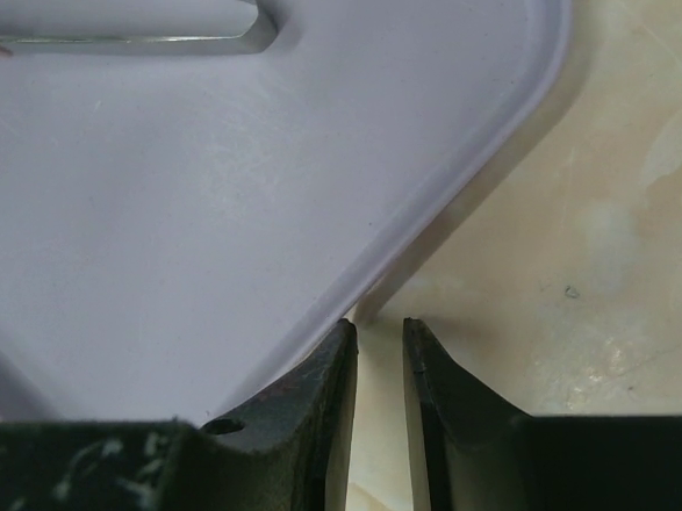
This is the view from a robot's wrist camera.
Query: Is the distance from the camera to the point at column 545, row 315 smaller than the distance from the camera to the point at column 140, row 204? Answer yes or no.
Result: Yes
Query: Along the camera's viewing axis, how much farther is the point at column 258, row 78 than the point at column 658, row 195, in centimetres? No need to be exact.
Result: 2 centimeters
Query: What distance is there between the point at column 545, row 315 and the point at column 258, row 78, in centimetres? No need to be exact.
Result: 11 centimeters
